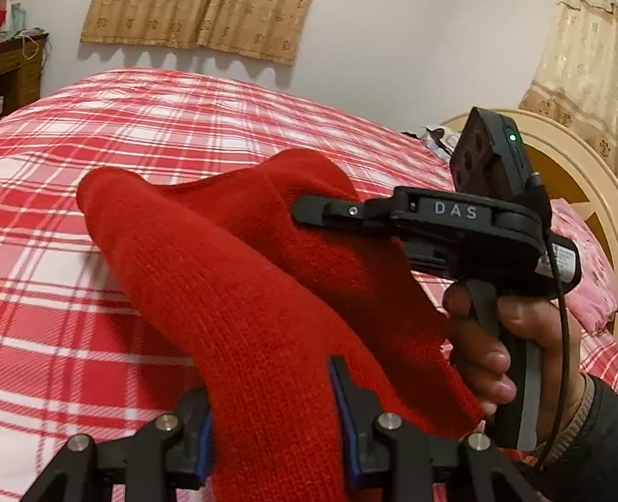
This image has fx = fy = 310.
(1) Give me the depth of the red knit at 237,295.
Solution: 4.2 inches
(2) Tell me the distance between the camera and the spot at 258,225.
Solution: 6.9 inches
(3) Camera-wise, the spot at 526,309 or the spot at 381,163, which is closer?
Solution: the spot at 526,309
(4) From where this photo was taken, how far away is the spot at 232,39?
Solution: 63.3 inches
(5) Which object, the spot at 392,96 or the spot at 520,255, has more distance to the camera?
Solution: the spot at 392,96
